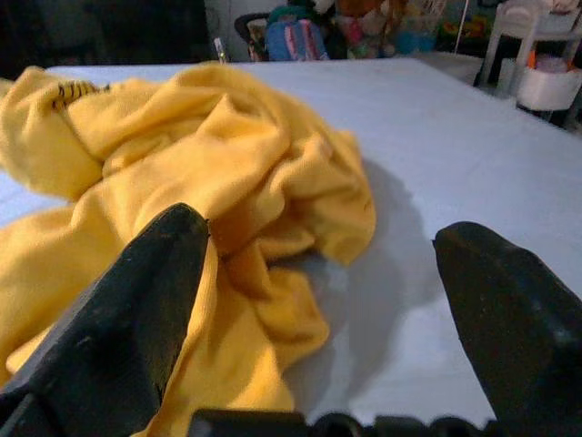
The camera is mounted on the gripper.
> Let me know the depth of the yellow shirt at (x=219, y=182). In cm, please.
Roughly 16.0 centimetres.
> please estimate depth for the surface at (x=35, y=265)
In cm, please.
Depth: 15.0 centimetres.
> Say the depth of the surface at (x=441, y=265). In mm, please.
It's roughly 103 millimetres from the lens.
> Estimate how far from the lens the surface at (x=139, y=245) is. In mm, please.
75 millimetres, roughly.
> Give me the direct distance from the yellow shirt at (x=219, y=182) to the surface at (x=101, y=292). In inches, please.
Best guess: 4.0 inches.
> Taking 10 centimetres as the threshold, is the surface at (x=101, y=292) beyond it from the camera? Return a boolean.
False
